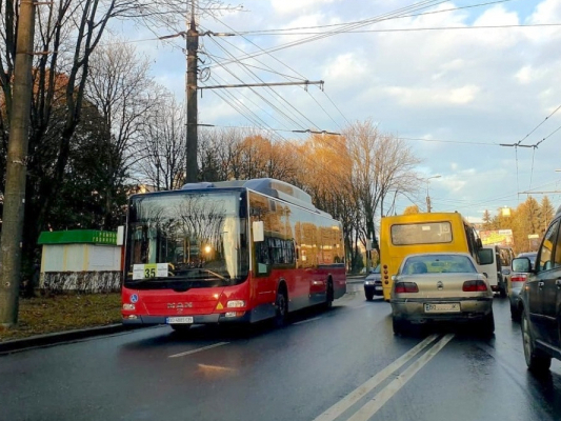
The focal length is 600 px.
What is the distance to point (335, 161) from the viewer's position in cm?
4577

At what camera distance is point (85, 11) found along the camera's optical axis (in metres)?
14.6

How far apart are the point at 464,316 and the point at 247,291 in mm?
4059

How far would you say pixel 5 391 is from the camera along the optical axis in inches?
274

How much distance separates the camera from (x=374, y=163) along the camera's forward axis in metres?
46.6

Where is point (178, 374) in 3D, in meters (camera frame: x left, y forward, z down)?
(1.34, 7.83, 2.14)

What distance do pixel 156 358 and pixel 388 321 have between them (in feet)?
23.1

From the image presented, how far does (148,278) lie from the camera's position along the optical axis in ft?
38.8

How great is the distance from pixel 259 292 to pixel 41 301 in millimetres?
8761

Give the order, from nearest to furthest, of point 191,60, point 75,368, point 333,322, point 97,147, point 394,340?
point 75,368 < point 394,340 < point 333,322 < point 191,60 < point 97,147

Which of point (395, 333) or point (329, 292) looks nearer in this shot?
point (395, 333)

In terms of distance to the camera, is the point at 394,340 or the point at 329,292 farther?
the point at 329,292

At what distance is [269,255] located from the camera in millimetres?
13390

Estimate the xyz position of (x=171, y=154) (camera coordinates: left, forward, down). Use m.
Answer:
(7.76, 42.40, -3.99)

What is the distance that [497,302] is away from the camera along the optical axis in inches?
895

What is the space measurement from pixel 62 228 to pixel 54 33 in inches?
986

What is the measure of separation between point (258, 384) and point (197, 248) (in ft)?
17.1

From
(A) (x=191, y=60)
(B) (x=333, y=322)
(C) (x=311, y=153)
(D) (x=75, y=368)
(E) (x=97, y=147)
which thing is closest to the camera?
(D) (x=75, y=368)

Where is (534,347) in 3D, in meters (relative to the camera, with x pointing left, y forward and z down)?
(-3.06, 7.24, 1.66)

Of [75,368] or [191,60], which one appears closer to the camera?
[75,368]

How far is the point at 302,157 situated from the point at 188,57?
2805 cm

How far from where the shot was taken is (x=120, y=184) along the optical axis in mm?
40141

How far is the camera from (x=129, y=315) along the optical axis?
1172cm
